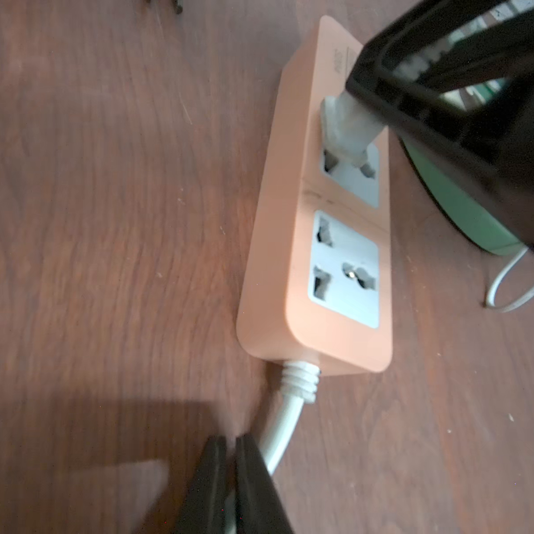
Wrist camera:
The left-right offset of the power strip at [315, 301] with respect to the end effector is 1.0 inches to the right.
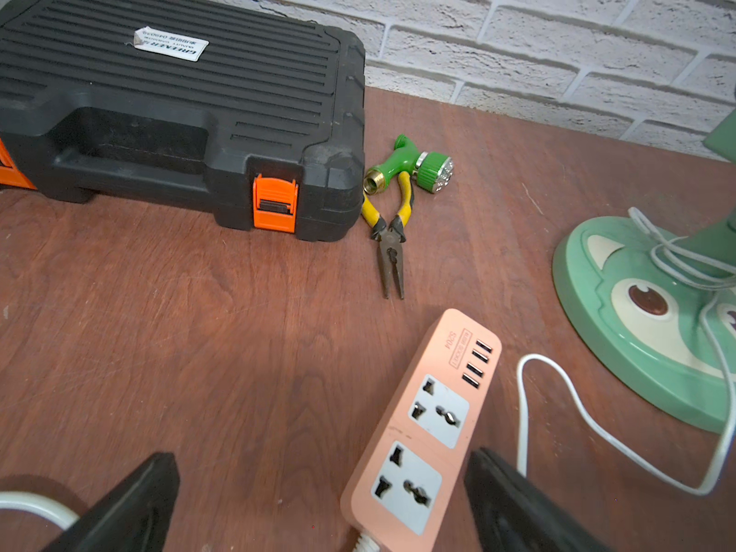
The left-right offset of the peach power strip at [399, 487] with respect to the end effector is 1.7 inches to the right.
